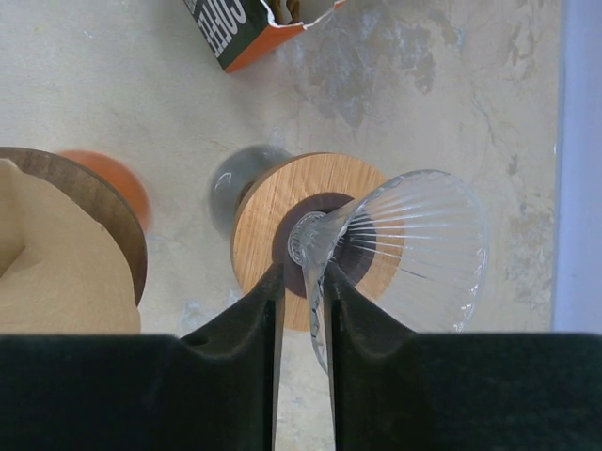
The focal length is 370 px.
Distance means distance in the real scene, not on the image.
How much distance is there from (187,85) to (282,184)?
0.524ft

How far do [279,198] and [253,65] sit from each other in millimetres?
169

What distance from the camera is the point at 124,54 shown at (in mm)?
265

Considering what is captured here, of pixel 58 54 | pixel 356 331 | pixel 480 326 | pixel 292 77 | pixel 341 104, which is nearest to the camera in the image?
pixel 356 331

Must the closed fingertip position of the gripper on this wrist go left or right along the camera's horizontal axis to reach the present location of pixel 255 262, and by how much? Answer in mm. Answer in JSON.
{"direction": "left", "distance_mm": 25}

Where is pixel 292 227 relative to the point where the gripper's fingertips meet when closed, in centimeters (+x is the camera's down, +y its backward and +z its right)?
(-1.7, -3.9, -0.7)

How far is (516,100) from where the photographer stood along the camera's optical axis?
0.405 m

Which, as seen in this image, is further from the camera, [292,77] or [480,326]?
[480,326]

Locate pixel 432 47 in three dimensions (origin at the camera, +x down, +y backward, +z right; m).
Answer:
(-0.176, -0.353, 0.120)

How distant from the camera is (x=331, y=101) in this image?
330 millimetres

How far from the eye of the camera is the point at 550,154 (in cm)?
44.4

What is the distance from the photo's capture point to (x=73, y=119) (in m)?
0.264

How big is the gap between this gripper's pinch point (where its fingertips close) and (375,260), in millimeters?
68

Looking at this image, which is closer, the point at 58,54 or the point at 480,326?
the point at 58,54

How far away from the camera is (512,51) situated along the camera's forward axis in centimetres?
38.7

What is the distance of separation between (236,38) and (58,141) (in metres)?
0.153

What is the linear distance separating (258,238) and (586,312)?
0.534m

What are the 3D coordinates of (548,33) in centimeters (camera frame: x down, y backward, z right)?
(-21.6, -39.9, 26.4)

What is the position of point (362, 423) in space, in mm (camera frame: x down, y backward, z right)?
(35, -67, 10)

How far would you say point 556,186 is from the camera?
46.1cm

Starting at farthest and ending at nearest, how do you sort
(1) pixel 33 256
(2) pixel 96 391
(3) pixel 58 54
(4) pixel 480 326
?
(4) pixel 480 326
(3) pixel 58 54
(1) pixel 33 256
(2) pixel 96 391

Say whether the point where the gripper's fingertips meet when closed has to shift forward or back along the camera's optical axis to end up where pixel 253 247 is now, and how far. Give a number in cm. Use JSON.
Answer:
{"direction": "forward", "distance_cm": 3.4}

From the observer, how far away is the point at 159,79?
0.909 ft

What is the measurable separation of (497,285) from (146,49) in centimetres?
45.8

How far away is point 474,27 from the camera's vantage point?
1.195 ft

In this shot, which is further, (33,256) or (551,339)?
(33,256)

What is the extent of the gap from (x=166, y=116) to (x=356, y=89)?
16.8 centimetres
